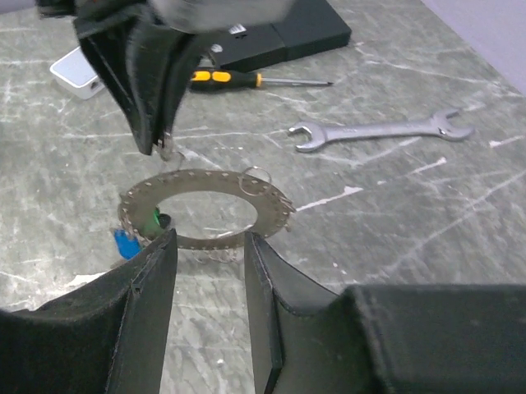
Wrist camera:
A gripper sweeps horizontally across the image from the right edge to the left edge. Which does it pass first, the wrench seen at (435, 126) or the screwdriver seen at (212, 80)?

The wrench.

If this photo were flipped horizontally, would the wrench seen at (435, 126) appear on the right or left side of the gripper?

Left.

